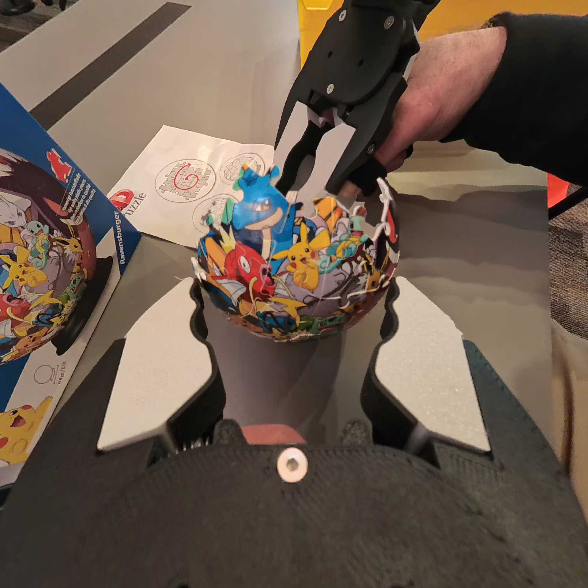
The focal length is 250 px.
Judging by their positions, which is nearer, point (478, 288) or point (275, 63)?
point (478, 288)

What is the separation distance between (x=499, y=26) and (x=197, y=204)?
10.36 inches

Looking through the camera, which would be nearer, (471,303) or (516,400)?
(516,400)

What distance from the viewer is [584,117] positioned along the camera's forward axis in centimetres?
16.3

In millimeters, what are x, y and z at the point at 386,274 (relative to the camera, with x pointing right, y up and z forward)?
(42, 9, 112)

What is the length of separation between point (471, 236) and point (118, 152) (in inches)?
15.53

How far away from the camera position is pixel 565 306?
0.948m

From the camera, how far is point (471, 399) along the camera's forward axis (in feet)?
0.214

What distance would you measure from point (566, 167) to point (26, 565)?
332 millimetres

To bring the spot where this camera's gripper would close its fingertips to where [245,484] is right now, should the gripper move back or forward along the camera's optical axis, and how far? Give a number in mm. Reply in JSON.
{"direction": "back", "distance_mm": 96}

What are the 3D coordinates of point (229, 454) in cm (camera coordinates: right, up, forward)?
(-1.3, -3.3, 5.1)

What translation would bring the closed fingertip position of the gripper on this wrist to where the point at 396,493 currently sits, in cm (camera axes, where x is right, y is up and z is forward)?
(1.9, -4.7, -9.8)

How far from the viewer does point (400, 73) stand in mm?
139

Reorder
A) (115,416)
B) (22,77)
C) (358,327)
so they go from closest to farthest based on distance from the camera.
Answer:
(115,416) < (358,327) < (22,77)

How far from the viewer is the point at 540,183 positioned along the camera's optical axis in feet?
0.873

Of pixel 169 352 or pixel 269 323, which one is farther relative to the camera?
pixel 269 323

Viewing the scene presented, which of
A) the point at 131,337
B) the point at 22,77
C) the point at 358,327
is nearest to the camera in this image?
the point at 131,337

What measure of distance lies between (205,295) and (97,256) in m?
0.087

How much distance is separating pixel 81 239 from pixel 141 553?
210 mm

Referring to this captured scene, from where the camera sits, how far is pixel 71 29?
0.392 metres

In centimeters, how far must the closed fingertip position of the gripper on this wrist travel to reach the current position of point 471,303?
17.1

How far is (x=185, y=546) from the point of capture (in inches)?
1.55

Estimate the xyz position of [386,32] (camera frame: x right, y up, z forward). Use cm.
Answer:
(5.2, 14.8, 14.0)

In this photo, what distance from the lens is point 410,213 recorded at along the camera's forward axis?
0.252 meters

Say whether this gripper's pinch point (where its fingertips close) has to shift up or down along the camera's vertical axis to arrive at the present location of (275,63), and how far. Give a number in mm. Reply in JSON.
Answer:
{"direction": "up", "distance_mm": 322}

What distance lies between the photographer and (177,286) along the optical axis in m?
0.112

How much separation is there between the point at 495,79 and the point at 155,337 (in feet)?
0.821
